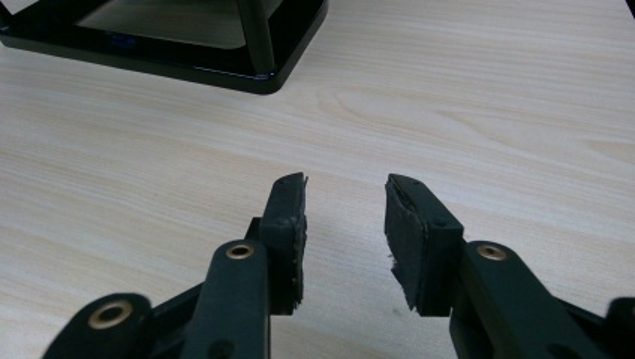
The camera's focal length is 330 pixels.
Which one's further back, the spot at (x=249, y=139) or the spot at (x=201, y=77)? the spot at (x=201, y=77)
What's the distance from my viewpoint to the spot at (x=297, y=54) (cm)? 25.1 cm
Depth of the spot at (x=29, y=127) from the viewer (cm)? 22.4 cm
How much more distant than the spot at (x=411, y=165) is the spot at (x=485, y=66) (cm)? 5.4 cm
